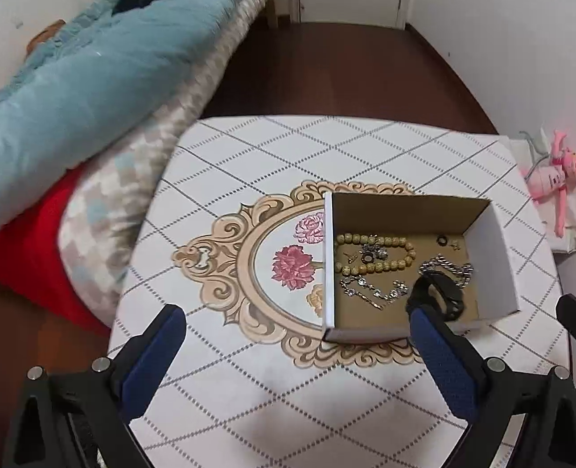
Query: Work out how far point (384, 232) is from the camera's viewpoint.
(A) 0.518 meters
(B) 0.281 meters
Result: (B)
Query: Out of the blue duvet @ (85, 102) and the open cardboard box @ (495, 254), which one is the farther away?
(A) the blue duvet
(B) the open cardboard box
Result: (A)
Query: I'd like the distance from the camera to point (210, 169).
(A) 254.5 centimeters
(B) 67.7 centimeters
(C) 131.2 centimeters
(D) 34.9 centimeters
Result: (D)
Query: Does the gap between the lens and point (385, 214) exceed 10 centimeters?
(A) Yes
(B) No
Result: (A)
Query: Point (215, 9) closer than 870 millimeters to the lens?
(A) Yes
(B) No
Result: (A)
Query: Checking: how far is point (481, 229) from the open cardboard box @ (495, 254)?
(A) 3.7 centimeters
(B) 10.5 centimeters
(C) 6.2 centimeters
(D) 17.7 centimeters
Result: (A)
